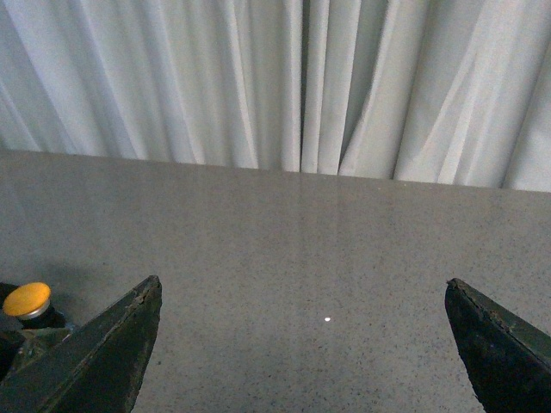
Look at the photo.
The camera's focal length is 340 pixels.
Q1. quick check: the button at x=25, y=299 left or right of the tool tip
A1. left

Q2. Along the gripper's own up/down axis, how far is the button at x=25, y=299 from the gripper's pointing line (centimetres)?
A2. down by 15.9

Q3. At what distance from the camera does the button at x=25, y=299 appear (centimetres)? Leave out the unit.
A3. 31.5

